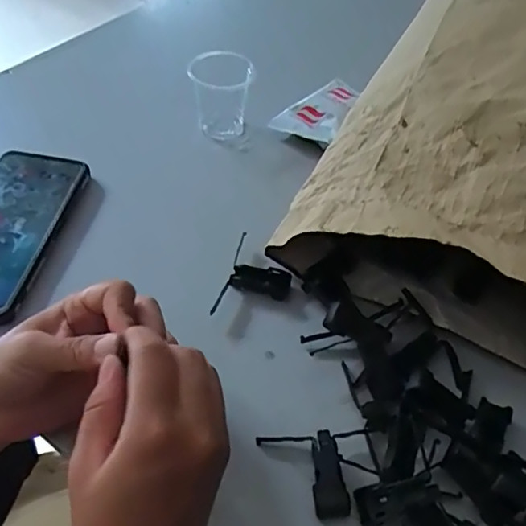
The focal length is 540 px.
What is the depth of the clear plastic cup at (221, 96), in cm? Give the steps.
Endpoints: (220, 50), (220, 141)
Physical size: about 8.7 cm
Size in the image = 141 - 50 = 91 px
Depth = focal length * physical size / size in the image = 540 * 8.7 / 91 = 51.6 cm
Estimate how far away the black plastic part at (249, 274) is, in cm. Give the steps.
Endpoints: (246, 232), (211, 315)
Physical size: about 6.9 cm
Size in the image = sqrt((246 - 211)^2 + (315 - 232)^2) = 90 px
Depth = focal length * physical size / size in the image = 540 * 6.9 / 90 = 41.4 cm
